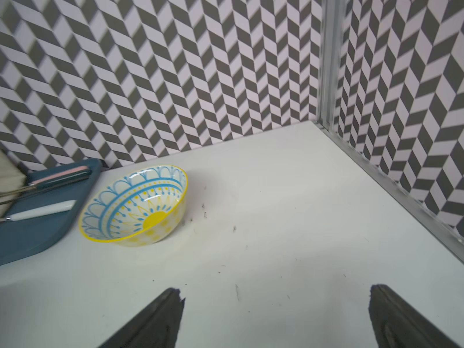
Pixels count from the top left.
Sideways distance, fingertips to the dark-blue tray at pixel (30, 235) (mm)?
328 mm to the left
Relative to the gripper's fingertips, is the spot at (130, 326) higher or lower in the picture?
lower
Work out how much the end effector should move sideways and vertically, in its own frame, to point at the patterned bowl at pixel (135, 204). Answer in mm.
181 mm to the left, 72 mm down
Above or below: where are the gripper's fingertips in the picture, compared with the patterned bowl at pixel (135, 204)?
below
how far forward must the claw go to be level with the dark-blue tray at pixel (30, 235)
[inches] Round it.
6 in
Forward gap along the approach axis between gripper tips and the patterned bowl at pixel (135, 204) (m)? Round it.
0.18 m
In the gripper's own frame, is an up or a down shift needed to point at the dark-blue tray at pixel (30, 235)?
down
